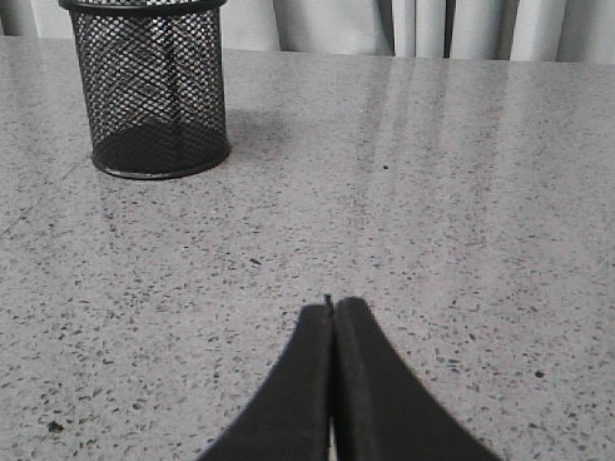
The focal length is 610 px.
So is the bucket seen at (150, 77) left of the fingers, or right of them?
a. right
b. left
b
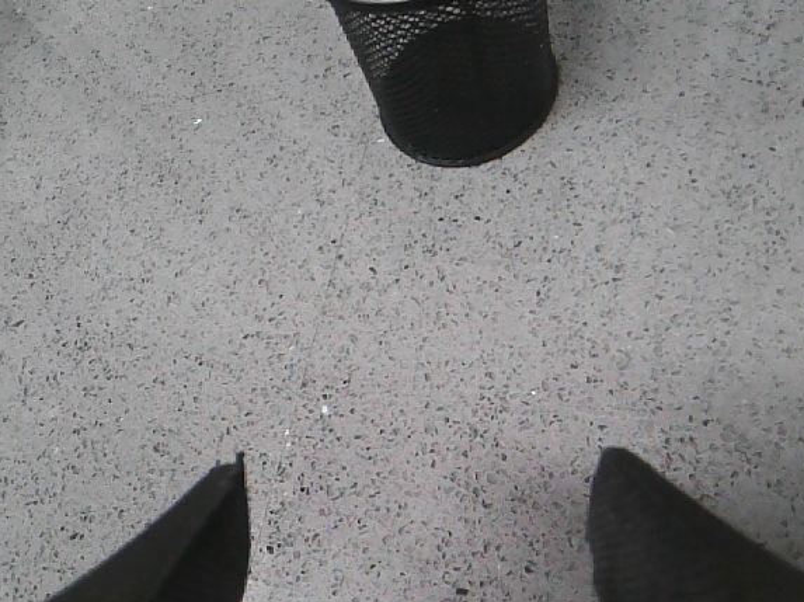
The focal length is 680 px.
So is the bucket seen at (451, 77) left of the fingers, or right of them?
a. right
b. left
a
